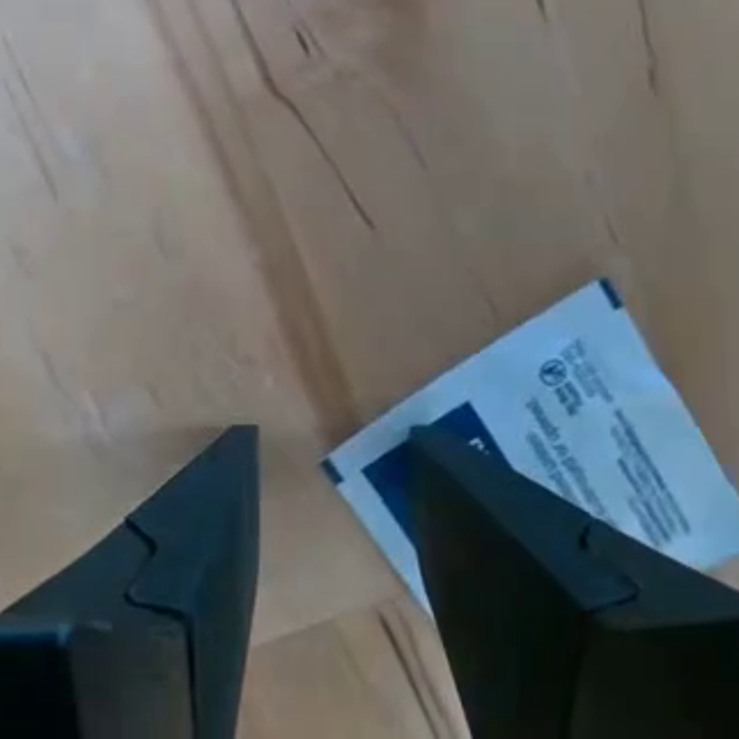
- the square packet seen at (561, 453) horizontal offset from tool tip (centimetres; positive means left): -3.0
